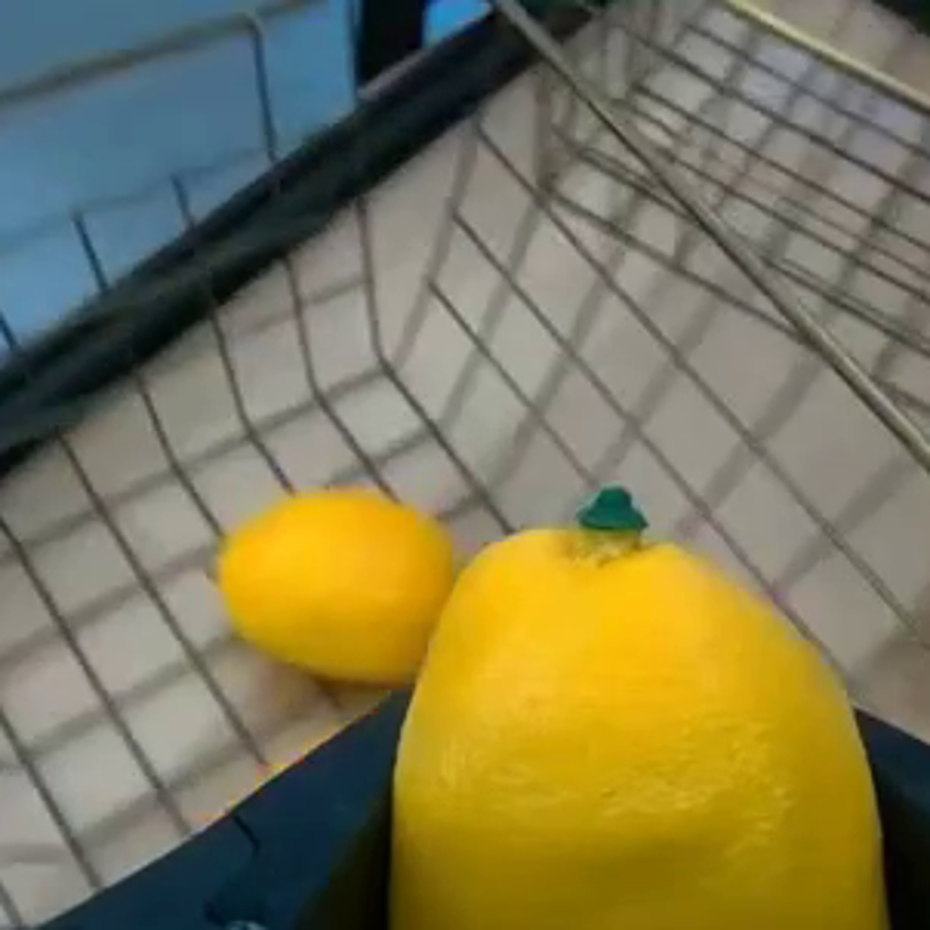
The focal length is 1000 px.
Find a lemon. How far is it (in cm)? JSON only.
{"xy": [638, 922], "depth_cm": 7.2}
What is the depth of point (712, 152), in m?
0.407
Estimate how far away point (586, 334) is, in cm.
35.9
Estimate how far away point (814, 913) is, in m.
0.073
